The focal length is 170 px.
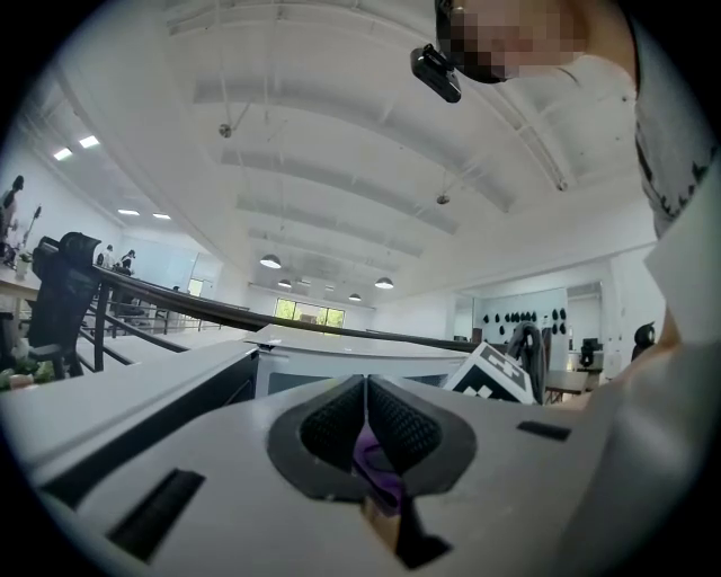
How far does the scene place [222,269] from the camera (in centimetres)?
449.9

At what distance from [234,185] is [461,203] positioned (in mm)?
5200

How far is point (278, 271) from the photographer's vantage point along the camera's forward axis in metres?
6.39

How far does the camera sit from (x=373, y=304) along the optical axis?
7421 mm

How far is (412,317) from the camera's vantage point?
5405 mm

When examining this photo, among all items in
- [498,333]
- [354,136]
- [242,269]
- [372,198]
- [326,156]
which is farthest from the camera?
[242,269]

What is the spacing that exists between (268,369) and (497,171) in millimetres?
3633

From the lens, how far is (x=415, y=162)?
2438 millimetres

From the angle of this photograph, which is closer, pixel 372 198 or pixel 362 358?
pixel 362 358

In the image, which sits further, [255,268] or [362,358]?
[255,268]

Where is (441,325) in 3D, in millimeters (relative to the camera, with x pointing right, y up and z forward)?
(2155, -1002, 4297)

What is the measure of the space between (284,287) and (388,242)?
4391mm

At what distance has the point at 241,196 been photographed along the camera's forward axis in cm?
358.9

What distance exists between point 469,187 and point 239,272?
23.788ft

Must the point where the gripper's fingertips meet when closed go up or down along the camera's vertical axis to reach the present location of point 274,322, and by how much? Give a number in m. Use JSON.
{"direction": "down", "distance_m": 0.098}

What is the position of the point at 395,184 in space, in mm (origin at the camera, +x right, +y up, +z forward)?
(682, 2059, 3016)

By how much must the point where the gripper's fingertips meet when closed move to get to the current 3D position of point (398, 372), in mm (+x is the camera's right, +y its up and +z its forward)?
(45, -69, 118)

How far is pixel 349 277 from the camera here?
22.815ft

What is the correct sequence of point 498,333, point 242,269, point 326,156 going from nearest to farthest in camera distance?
point 326,156 → point 498,333 → point 242,269

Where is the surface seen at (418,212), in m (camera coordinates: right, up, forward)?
(1.235, 1.645, 3.396)

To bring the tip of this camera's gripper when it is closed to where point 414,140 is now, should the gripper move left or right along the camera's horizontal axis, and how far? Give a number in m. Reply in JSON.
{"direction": "right", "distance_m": 0.762}

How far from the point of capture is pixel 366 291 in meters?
7.34

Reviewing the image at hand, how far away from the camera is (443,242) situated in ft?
14.76

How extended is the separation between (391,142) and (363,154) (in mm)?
675

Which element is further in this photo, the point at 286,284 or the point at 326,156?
the point at 286,284

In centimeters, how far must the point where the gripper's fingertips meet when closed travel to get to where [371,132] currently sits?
279.7

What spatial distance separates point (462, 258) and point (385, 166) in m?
2.77
